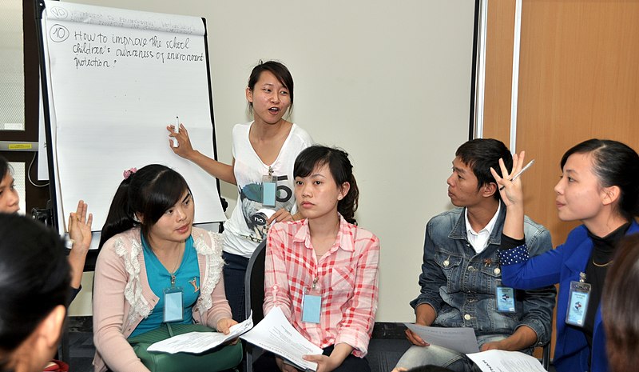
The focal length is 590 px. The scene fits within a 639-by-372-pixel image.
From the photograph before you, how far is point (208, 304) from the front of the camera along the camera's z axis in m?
2.32

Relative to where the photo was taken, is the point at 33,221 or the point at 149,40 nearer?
the point at 33,221

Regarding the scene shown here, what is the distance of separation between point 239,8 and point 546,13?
2.03 m

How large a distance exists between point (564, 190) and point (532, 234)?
0.37 m

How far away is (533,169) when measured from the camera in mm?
3031

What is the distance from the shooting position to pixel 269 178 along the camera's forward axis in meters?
2.79

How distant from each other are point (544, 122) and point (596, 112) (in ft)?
1.00

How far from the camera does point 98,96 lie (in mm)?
2922

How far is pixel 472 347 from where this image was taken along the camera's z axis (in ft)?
6.75

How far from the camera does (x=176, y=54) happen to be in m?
3.17

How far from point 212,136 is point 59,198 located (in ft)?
2.81

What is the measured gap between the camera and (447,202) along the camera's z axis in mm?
4090

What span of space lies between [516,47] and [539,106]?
1.18ft

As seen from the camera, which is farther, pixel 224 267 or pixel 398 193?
pixel 398 193

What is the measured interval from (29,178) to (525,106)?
3.30 meters

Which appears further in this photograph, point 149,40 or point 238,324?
point 149,40

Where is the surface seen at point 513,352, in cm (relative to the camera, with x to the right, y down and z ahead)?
(65, 56, 198)

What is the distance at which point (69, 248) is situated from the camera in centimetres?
277

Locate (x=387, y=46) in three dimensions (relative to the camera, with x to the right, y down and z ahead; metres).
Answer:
(0.47, -0.95, 4.01)

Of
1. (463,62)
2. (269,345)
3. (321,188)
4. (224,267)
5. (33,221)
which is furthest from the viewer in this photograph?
(463,62)

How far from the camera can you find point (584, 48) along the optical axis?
8.98 feet

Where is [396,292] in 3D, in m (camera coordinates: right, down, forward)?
(0.55, 0.75, 4.16)

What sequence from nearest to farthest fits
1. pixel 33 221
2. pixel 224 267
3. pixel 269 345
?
pixel 33 221, pixel 269 345, pixel 224 267
